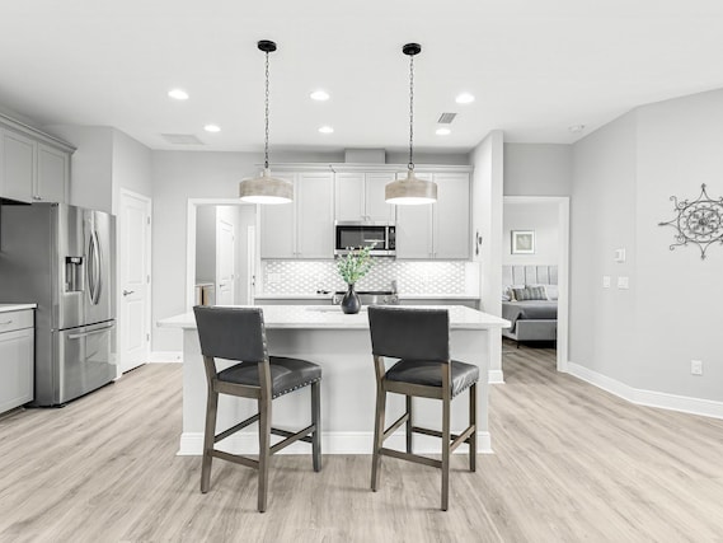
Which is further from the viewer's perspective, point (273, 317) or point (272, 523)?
point (273, 317)

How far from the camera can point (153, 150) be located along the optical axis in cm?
578

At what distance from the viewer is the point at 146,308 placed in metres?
5.62

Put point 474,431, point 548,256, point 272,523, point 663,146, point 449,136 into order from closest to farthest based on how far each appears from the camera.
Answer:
point 272,523 < point 474,431 < point 663,146 < point 449,136 < point 548,256

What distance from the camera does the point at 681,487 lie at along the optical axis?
8.34 ft

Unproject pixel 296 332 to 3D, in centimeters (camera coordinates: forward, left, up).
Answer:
(298, 42, -39)

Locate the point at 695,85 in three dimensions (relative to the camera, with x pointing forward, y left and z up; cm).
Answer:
(374, -272, 151)

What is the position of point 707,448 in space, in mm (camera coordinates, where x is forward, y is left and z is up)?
(3105, -2335, -1193)

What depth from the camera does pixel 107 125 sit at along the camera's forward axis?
15.9 feet

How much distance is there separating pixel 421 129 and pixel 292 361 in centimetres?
317

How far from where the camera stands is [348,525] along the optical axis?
216 cm

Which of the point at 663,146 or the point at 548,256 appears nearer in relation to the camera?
the point at 663,146

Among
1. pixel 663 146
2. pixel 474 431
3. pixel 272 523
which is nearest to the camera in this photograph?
pixel 272 523

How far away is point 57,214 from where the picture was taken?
3894mm

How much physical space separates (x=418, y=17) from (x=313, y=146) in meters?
3.02

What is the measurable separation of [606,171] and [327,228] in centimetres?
310

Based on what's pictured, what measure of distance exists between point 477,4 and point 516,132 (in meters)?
2.63

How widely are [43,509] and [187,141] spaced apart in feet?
13.5

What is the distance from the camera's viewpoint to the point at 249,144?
18.2ft

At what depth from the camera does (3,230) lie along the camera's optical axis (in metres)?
3.89

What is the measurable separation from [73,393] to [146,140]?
9.55 feet

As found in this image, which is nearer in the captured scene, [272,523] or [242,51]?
[272,523]

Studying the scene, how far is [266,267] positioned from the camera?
581 centimetres
